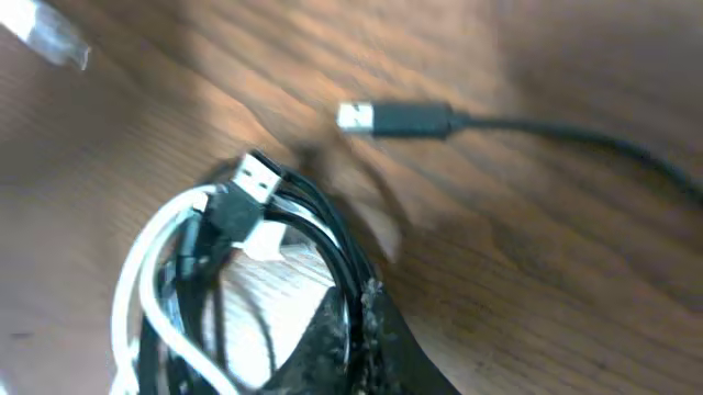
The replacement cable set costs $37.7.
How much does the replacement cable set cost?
$37.7
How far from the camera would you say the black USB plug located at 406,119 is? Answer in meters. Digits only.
0.133
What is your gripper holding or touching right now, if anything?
It seems to be holding or touching a bundle of black and white cables.
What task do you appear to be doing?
I seem to be picking up or sorting cables on a wooden surface.
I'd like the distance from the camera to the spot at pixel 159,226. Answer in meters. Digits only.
0.136
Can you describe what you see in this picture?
A bundle of black and white cables sits on a wood-grained surface, with a separate black cable and its metal-tipped plug lying nearby and a blurry pale object in the upper left corner.
